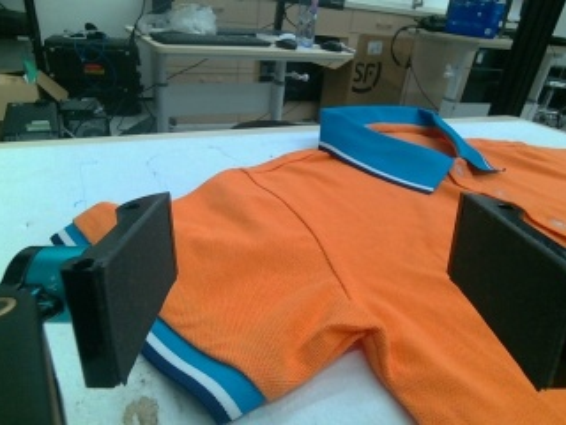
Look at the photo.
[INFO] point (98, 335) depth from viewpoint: 0.07 metres
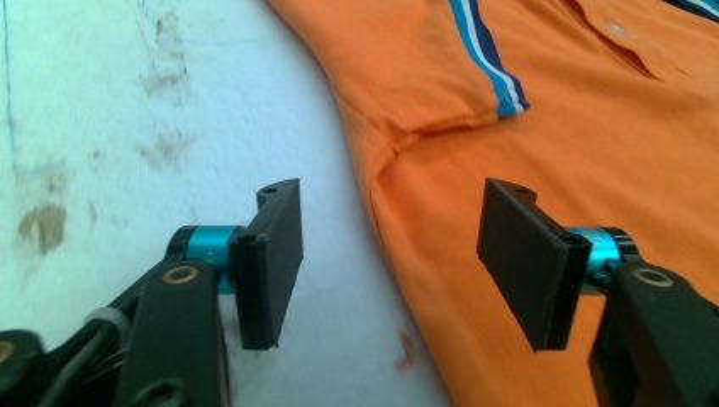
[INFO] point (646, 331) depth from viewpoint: 0.06 metres
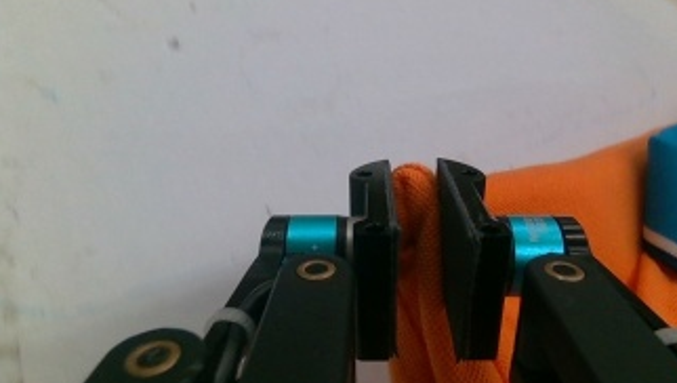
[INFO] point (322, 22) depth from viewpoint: 0.26 metres
